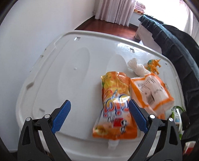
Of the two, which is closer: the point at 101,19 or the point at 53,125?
the point at 53,125

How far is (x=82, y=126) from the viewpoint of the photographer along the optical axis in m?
0.128

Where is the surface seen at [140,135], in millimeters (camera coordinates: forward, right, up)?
(124, 95, -130)

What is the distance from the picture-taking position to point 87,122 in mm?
134

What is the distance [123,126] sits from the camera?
0.356ft

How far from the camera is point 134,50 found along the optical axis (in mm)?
275

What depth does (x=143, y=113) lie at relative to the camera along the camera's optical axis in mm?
72

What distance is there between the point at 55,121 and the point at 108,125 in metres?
0.084

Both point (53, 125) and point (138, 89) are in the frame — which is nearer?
point (53, 125)

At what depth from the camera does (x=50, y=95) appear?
14.6cm

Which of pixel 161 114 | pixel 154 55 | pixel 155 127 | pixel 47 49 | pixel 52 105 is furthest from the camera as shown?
pixel 154 55

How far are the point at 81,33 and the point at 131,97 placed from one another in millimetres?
314

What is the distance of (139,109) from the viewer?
0.260ft

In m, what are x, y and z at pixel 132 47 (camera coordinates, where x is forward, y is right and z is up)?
(0.285, 0.138, 0.142)

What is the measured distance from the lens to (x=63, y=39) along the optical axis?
0.253 m

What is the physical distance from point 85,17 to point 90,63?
1316mm

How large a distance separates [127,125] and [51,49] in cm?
30.5

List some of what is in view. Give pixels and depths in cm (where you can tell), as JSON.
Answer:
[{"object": "window", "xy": [167, 14]}, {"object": "glossy white tabletop", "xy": [77, 79], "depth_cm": 17.9}, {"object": "orange juice pouch", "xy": [115, 105], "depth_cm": 12.5}]
